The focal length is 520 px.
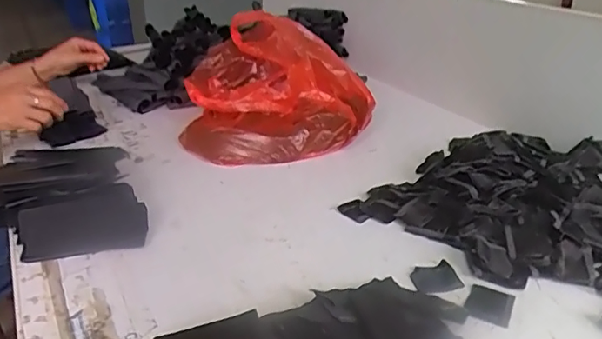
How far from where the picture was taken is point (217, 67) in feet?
3.65

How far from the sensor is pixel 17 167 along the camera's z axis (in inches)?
33.18

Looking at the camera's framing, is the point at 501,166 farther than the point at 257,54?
No

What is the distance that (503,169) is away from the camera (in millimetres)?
757

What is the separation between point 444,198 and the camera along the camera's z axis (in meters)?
0.73

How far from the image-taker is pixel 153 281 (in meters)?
0.62

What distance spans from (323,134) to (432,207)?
0.28 metres

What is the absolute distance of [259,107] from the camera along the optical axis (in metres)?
0.99

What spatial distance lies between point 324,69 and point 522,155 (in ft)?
1.33

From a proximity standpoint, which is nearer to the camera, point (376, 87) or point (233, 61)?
point (233, 61)

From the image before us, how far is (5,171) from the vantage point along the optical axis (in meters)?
0.83

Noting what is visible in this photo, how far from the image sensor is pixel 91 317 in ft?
1.89

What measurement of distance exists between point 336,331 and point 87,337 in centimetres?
26.6

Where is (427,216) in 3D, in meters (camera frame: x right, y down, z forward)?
(0.176, 0.065, 0.725)

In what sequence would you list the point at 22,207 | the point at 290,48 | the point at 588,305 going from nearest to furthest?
the point at 588,305 → the point at 22,207 → the point at 290,48

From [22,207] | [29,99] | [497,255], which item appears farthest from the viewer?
[29,99]

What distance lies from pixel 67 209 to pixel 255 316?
372mm

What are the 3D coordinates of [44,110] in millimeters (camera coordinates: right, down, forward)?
(-435, -100, 882)

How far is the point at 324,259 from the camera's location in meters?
0.67

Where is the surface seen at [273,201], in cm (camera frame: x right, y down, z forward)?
(-4.2, 4.9, 79.5)

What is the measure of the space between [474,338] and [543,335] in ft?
0.24

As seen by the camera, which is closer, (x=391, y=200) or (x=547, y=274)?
(x=547, y=274)

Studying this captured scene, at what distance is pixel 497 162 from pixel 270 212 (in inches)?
13.42
